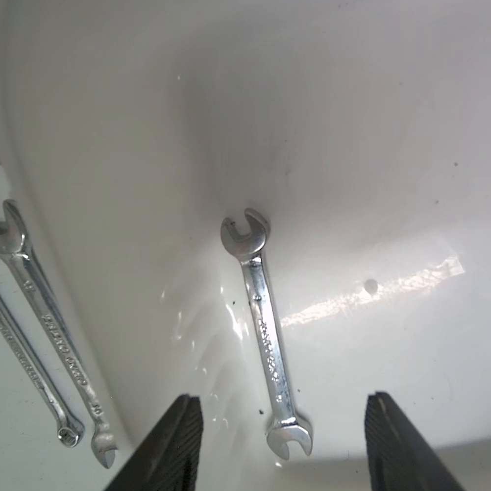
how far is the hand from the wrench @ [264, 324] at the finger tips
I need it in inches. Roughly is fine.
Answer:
2 in.
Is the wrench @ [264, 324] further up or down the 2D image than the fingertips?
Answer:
Up.
